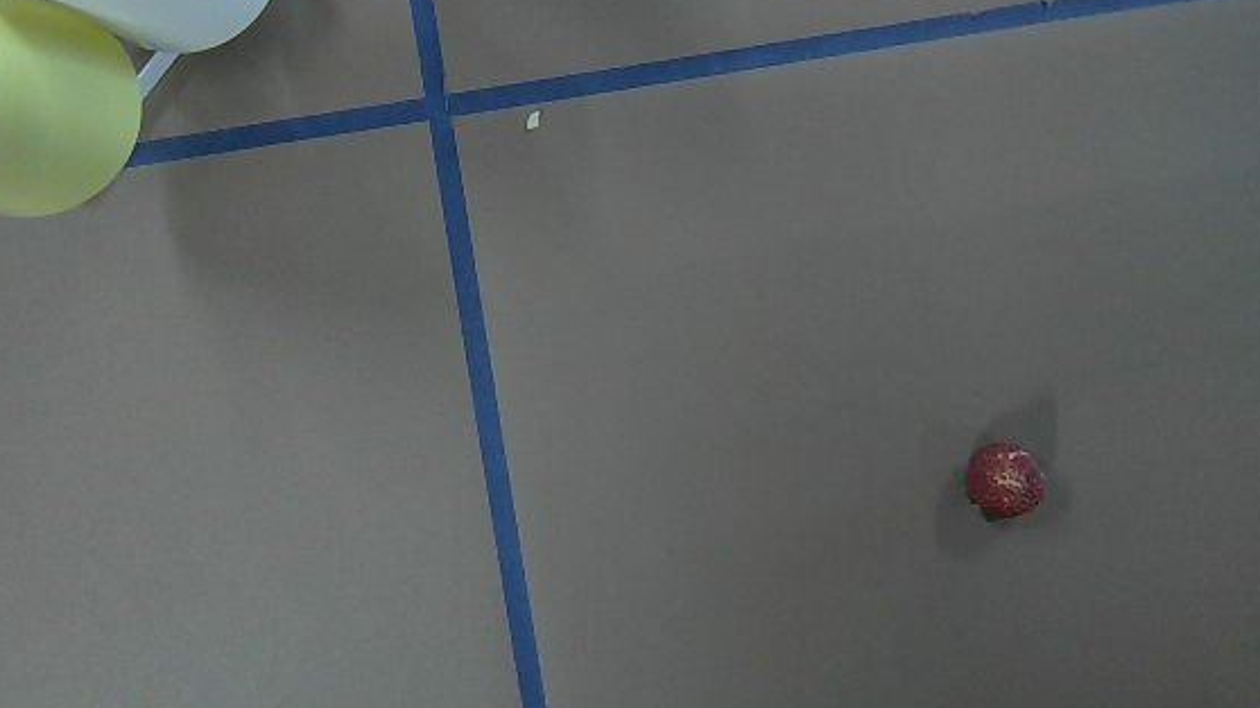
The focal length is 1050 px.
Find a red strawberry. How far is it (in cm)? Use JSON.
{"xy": [1005, 478], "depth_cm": 41.6}
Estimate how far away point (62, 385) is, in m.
0.434
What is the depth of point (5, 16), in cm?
30.2
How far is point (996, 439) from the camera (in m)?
0.448
